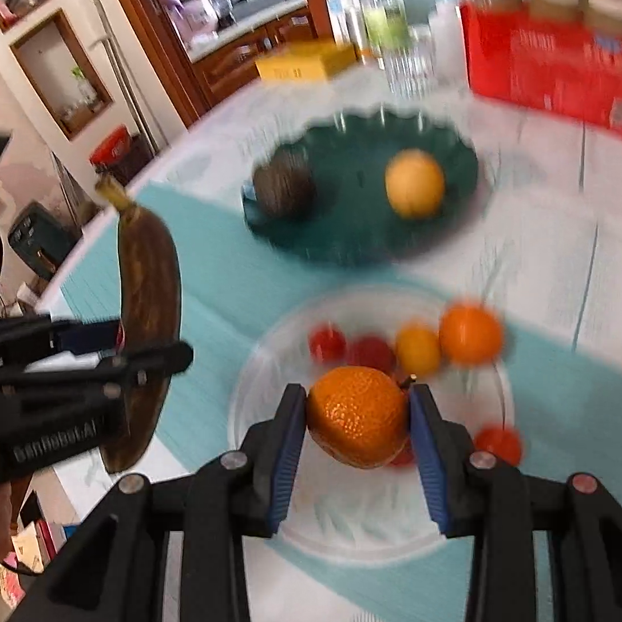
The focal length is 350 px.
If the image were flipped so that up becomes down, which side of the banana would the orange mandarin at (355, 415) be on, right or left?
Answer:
Right
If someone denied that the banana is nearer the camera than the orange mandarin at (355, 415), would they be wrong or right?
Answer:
Right
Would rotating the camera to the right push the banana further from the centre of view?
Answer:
Yes
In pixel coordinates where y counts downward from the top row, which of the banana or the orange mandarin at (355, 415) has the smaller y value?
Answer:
The banana
